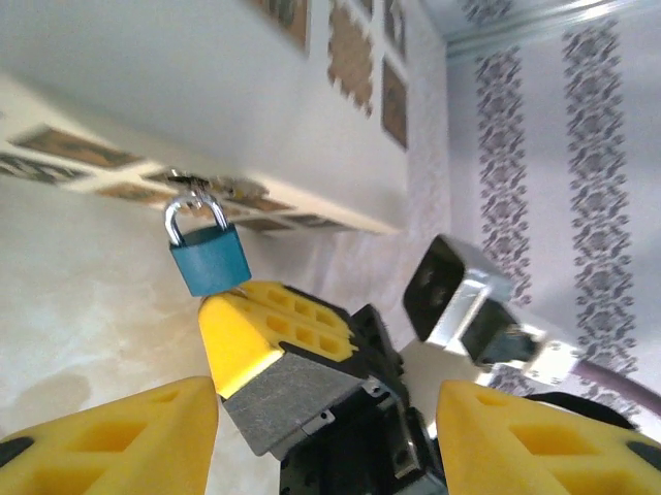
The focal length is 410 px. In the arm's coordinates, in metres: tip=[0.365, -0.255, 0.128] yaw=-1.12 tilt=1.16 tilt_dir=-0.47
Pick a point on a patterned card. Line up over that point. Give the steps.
Patterned card: pixel (14, 165)
Spot straight below the gripper: (59, 362)
Offset right in the image ≈ -0.028 m
Offset up in the image ≈ 0.064 m
Image right, in the arm's axes = (cos(yaw), sin(yaw)) = (cos(-1.12), sin(-1.12)) = (0.436, -0.900)
Image up, in the arm's axes = (-sin(yaw), cos(yaw)) = (0.900, 0.436)
Move = offset right × image right + offset up × image up = -0.028 × (0.436, -0.900) + 0.064 × (0.900, 0.436) = (0.045, 0.053) m
Target = tip + move = (0.365, -0.255) + (0.045, 0.053) = (0.410, -0.202) m
Length of the move = √(0.045² + 0.053²) = 0.070 m
Already lined up (within 0.02 m)? 0.070 ≥ 0.02, so no
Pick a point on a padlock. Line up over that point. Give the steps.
Padlock: pixel (210, 257)
Spot straight below the gripper: (59, 362)
Offset right in the image ≈ 0.024 m
Offset up in the image ≈ 0.040 m
Image right, in the arm's axes = (cos(yaw), sin(yaw)) = (cos(-1.12), sin(-1.12)) = (0.436, -0.900)
Image up, in the arm's axes = (-sin(yaw), cos(yaw)) = (0.900, 0.436)
Move = offset right × image right + offset up × image up = 0.024 × (0.436, -0.900) + 0.040 × (0.900, 0.436) = (0.046, -0.004) m
Target = tip + move = (0.365, -0.255) + (0.046, -0.004) = (0.411, -0.259) m
Length of the move = √(0.046² + (-0.004)²) = 0.046 m
Already lined up (within 0.02 m)? 0.046 ≥ 0.02, so no
